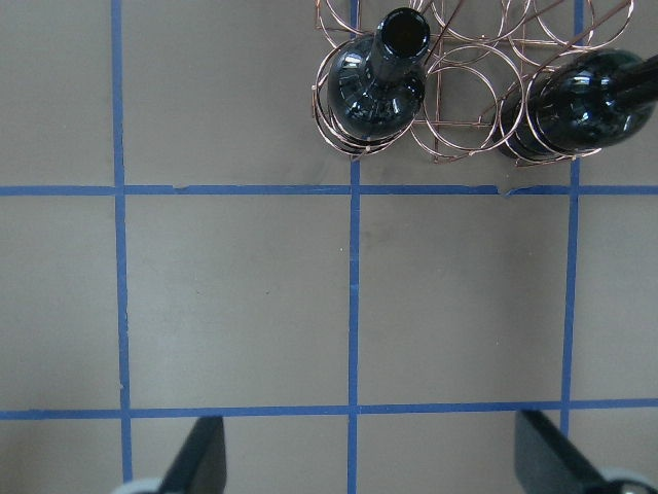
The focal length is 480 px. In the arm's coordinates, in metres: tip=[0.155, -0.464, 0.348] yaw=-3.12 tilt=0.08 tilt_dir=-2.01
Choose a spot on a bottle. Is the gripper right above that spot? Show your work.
Bottle: pixel (375, 82)
Going straight down, the gripper lands at: (332, 294)
Gap right in the picture ≈ 0.024 m
Gap up in the picture ≈ 0.161 m
Picture right, in the arm's axes = (cos(yaw), sin(yaw)) = (cos(-3.12), sin(-3.12)) = (-1.000, -0.022)
Picture up, in the arm's axes = (-sin(yaw), cos(yaw)) = (0.022, -1.000)
Move = gap right · picture right + gap up · picture up = 0.024 · (-1.000, -0.022) + 0.161 · (0.022, -1.000) = (-0.020, -0.162) m
Target = tip + move = (0.155, -0.464) + (-0.020, -0.162) = (0.135, -0.626) m
Distance to move = √((-0.020)² + (-0.162)²) = 0.163 m
Lined up (within 0.02 m)? 0.163 ≥ 0.02, so no
